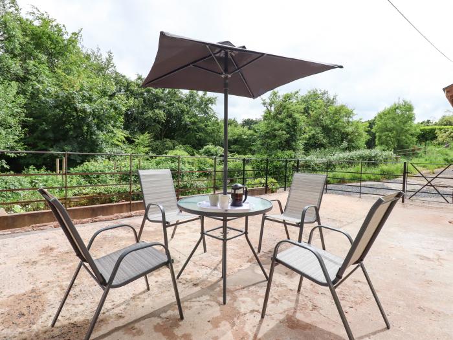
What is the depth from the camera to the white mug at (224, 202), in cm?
190.7
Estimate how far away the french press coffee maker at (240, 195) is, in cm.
200.2
